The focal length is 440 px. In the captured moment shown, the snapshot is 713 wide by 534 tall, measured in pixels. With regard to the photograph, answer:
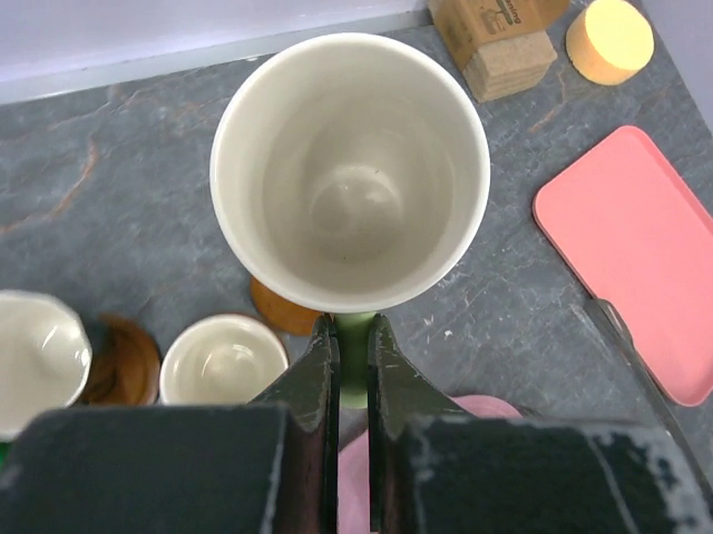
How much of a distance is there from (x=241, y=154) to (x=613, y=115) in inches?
23.86

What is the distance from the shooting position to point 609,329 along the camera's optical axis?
1.646 feet

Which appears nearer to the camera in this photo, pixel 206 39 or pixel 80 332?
pixel 80 332

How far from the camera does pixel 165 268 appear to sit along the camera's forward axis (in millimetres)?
401

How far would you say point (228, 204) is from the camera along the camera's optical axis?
12.0cm

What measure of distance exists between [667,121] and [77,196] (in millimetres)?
727

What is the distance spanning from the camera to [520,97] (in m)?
0.545

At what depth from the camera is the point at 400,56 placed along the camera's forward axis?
0.407 ft

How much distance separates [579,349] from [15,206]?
22.82 inches

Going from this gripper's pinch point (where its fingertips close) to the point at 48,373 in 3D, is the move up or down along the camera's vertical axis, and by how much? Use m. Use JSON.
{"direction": "down", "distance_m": 0.043}

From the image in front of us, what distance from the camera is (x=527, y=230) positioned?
50.4 cm

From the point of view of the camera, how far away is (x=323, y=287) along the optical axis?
132 millimetres

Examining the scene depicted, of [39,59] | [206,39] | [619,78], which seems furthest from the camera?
[619,78]

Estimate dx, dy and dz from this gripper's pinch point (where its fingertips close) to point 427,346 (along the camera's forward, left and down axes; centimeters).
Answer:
(29.6, -6.7, 6.0)

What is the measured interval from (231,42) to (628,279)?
0.529 meters

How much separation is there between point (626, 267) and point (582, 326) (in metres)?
0.100

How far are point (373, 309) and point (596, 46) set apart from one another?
0.592 metres

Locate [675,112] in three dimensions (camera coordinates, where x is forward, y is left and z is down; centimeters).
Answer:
(60.6, -43.9, -21.9)

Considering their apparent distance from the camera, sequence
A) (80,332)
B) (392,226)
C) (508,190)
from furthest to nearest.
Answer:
(508,190) > (80,332) > (392,226)

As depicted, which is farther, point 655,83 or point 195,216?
point 655,83

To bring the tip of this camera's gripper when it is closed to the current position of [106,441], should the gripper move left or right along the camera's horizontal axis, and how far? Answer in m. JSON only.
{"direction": "left", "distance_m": 0.018}

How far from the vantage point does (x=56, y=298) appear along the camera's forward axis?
37.4 centimetres

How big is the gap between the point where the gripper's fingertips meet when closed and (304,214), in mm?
48

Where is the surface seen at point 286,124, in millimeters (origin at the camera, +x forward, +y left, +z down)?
(140, 25, -47)

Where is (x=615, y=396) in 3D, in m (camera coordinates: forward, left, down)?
(0.484, -0.283, 0.144)

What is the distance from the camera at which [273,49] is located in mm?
474

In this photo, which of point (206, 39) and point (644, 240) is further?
point (644, 240)
